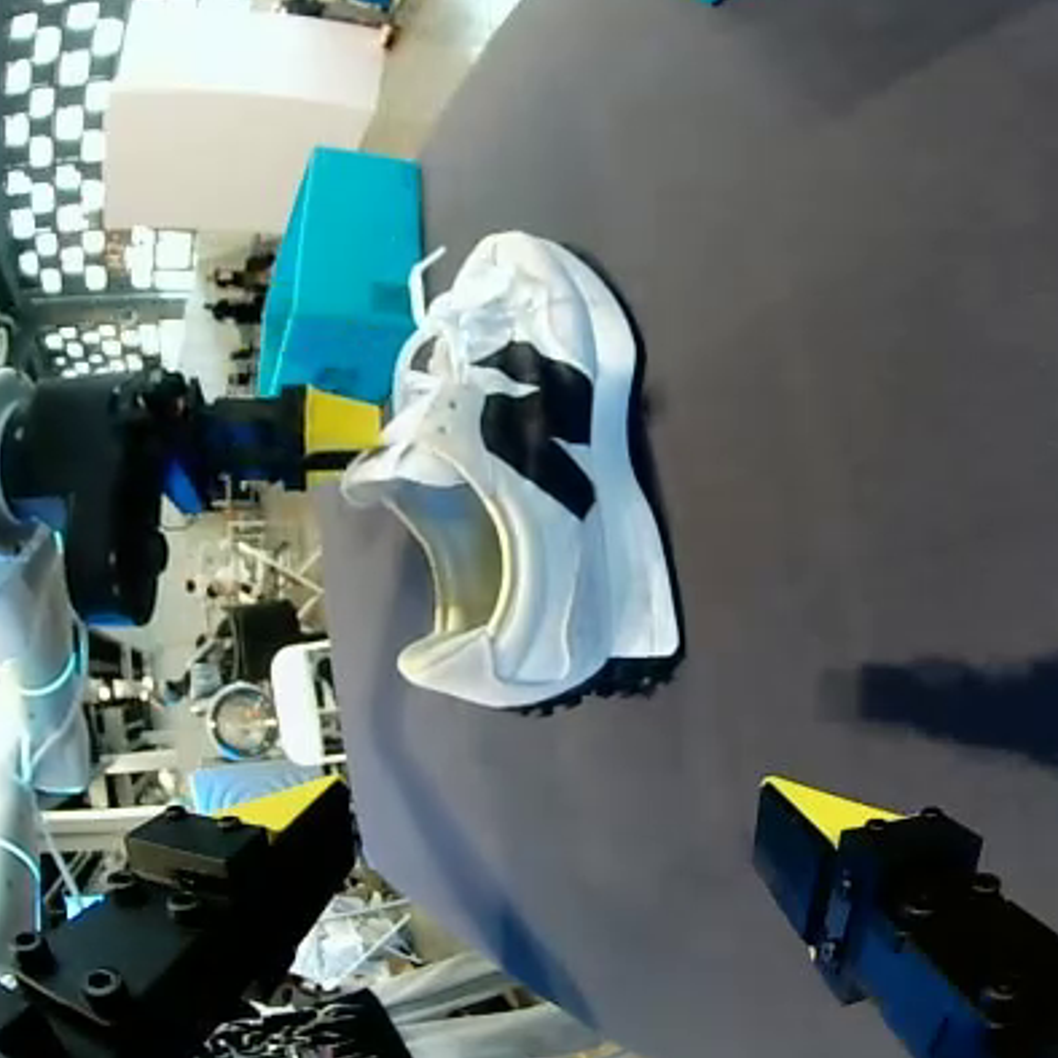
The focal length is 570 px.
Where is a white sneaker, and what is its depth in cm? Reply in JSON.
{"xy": [503, 460], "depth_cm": 24.6}
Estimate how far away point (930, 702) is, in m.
0.17
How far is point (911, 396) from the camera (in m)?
0.17
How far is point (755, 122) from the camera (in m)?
0.20
